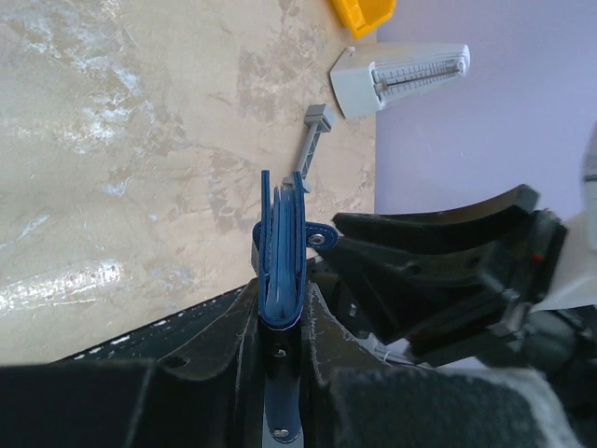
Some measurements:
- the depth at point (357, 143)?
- 703 mm
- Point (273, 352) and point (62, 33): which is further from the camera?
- point (62, 33)
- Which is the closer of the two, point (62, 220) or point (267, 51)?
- point (62, 220)
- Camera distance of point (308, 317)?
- 100 mm
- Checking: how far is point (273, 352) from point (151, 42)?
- 347 mm
